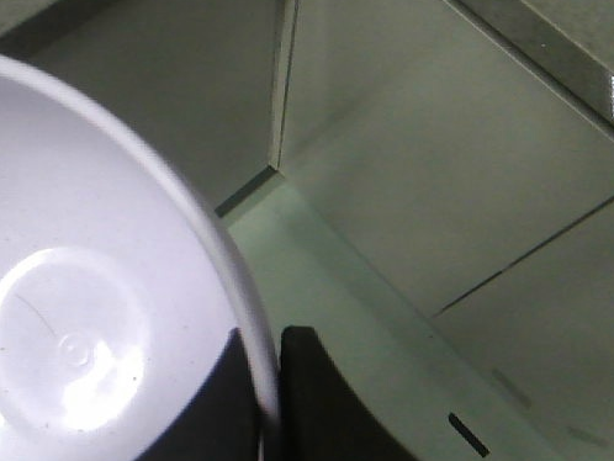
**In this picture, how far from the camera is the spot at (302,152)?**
100.7 cm

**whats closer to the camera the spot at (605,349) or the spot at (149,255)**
the spot at (149,255)

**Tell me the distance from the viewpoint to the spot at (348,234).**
109.2 cm

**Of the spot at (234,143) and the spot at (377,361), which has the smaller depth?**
the spot at (234,143)

